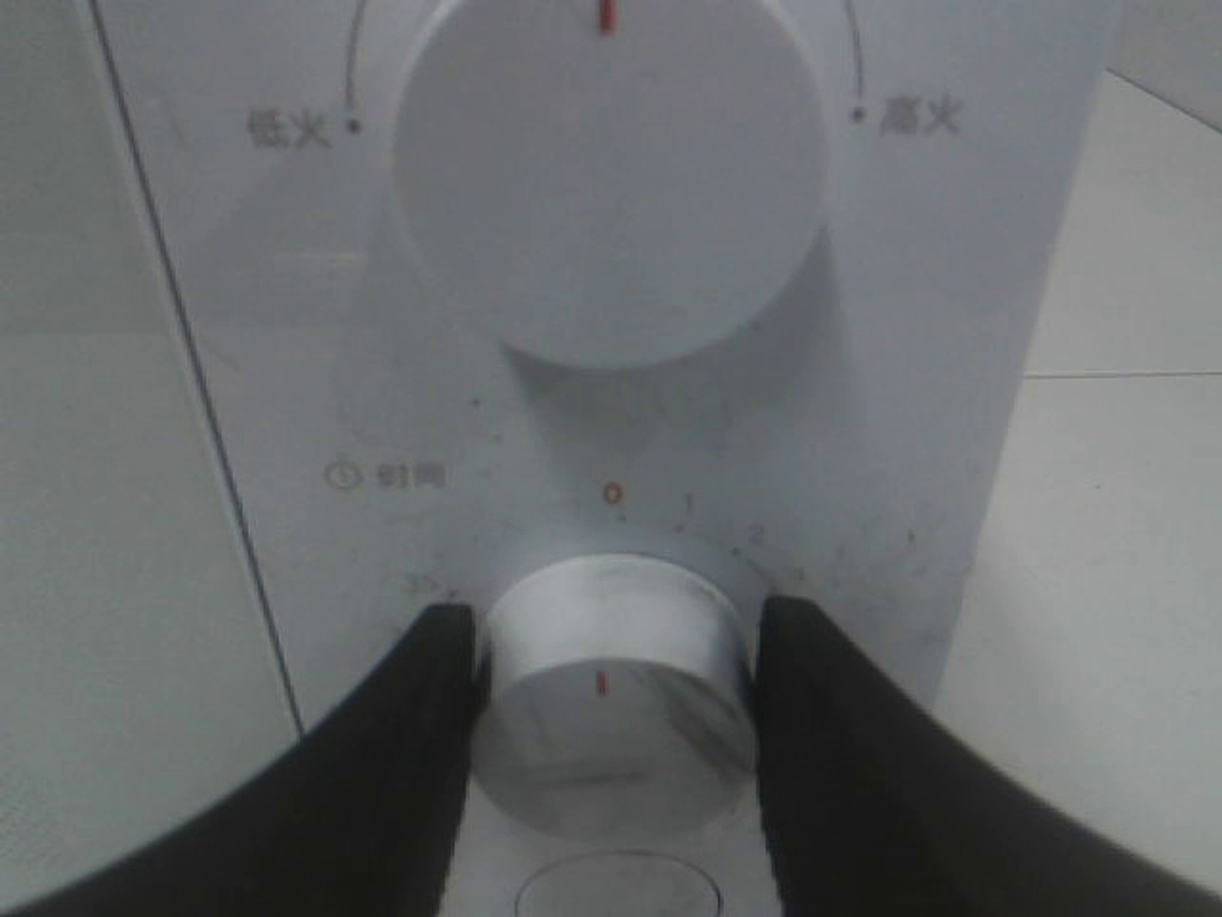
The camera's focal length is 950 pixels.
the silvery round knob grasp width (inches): 1.2
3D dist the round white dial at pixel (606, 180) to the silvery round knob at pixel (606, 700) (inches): 2.5
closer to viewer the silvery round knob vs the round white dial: round white dial
